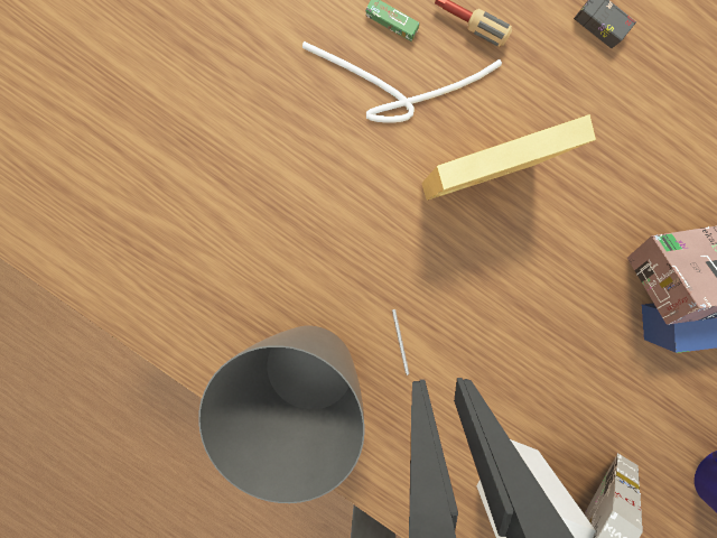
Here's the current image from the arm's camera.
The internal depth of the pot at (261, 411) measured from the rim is 12 centimeters.
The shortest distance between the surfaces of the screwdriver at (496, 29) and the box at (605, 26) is 7 centimeters.
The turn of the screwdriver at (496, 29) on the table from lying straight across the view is 28°.
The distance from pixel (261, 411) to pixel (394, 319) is 18 centimeters.
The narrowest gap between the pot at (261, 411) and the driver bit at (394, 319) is 6 centimeters.
